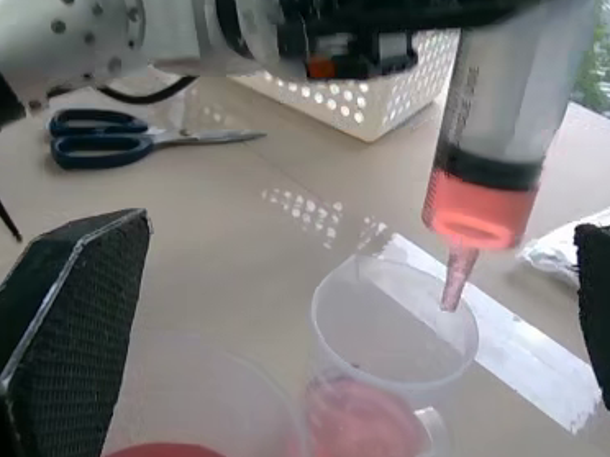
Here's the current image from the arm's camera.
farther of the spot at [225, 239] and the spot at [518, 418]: The spot at [225, 239]
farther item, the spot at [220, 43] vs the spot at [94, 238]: The spot at [220, 43]
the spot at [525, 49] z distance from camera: 0.202 m
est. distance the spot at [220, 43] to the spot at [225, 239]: 0.176 m
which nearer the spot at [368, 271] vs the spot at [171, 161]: The spot at [368, 271]
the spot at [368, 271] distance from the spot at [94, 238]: 0.227 m
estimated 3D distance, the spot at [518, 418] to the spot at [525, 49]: 0.214 m
